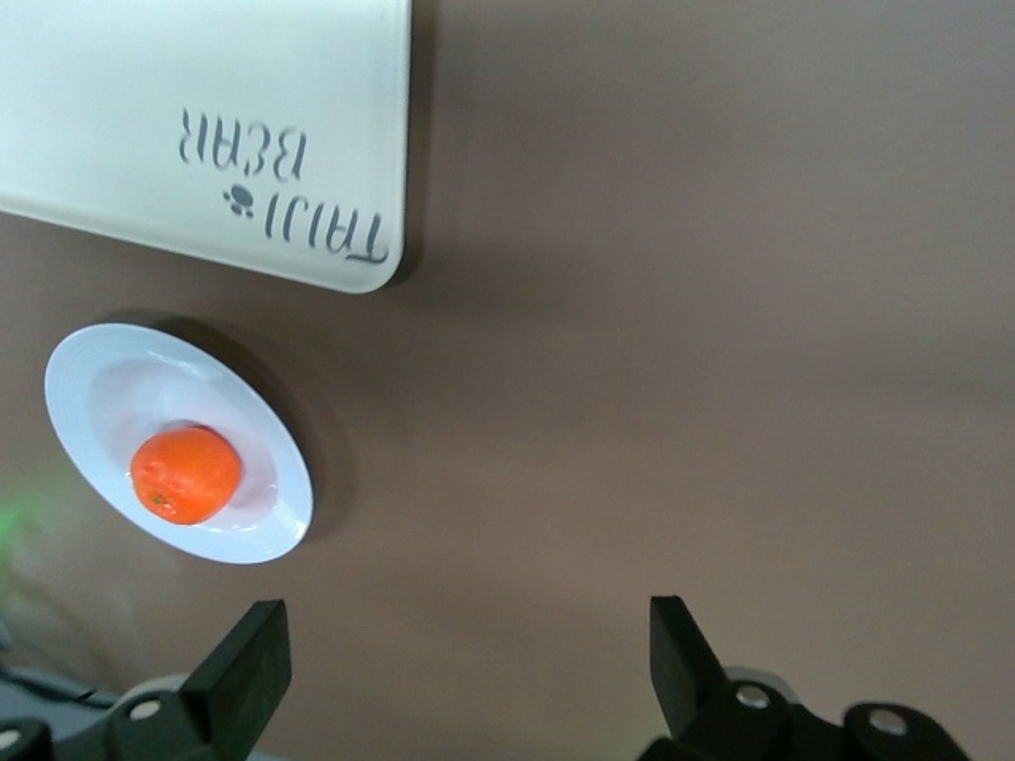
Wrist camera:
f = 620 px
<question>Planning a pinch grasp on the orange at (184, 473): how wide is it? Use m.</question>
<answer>0.071 metres</answer>
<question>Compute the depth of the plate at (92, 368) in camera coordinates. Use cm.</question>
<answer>43.4 centimetres</answer>
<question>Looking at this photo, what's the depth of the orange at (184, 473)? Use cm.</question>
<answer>43.4 centimetres</answer>
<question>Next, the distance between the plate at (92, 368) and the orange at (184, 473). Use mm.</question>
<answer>100 millimetres</answer>
